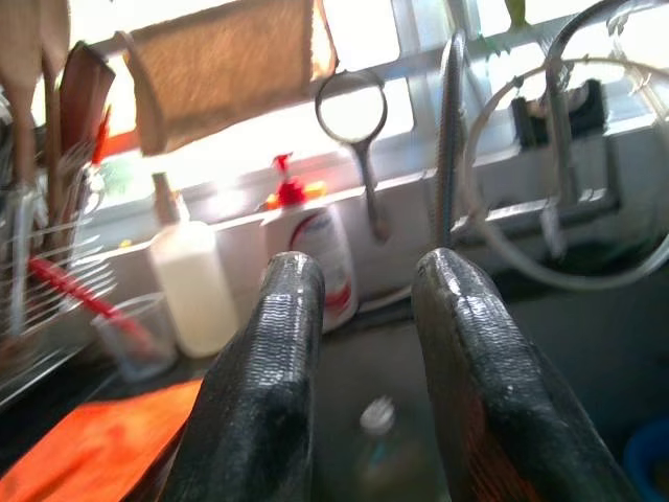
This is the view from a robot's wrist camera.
what is distance of the point at (551,117) to the camera
In centimeters, please. Number only.
=> 41.6
how far away is the point at (454,120) from the camera in this shot
In centimeters, please. Number only.
=> 27.8
Is the camera more than 20 centimetres away from the point at (303,316)? Reply YES or NO.
=> NO
distance from camera to the point at (536,37) in centimeters? Number only.
=> 40.6
Guess how far the point at (527,227) is from the lens. In centimeters, please. Number only.
=> 41.9
Looking at this photo, what's the depth of the point at (386,338) in centimeters? Number only.
=> 43.6
From this vantage point, how far off is the point at (396,197) in centimeters? Number only.
=> 47.6
